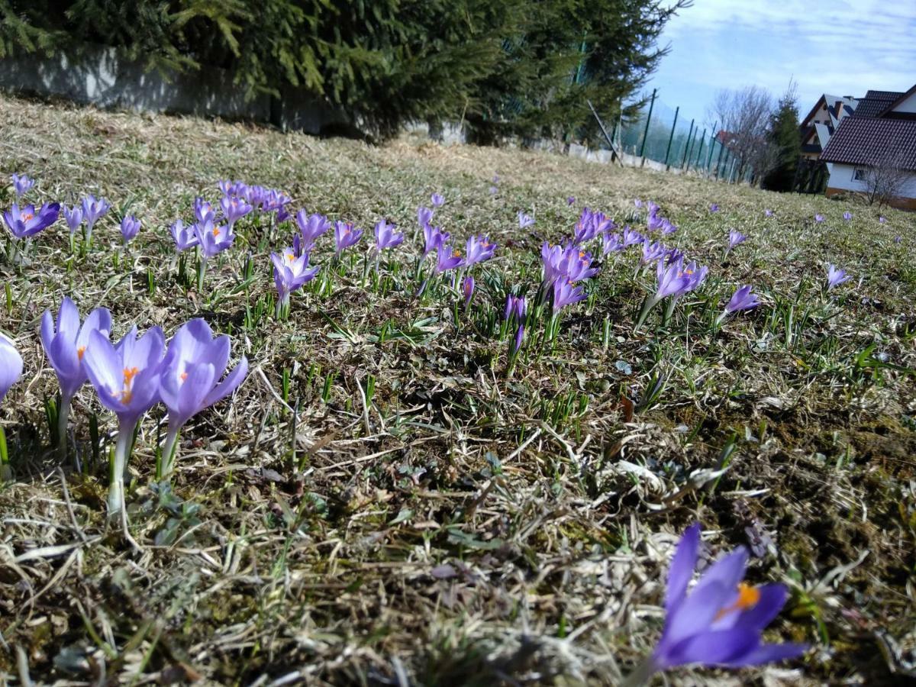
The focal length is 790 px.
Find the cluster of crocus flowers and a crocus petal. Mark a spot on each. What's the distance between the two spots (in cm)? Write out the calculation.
Cluster of crocus flowers: at (130, 377), depth: about 37.6 cm
Crocus petal: at (682, 567), depth: about 27.7 cm
Difference across the image: about 24.3 cm
Depth difference = 37.6 - 27.7 = 9.9 cm
Total distance = sqrt(difference across the image^2 + depth difference^2) = sqrt(24.3^2 + 9.9^2) = 26.2 cm
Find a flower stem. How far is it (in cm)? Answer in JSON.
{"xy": [119, 469], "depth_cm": 38.3}
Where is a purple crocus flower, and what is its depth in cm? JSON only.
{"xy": [124, 390], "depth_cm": 37.2}
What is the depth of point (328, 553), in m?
0.396
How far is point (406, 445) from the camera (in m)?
0.494
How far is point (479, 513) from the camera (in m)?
0.432
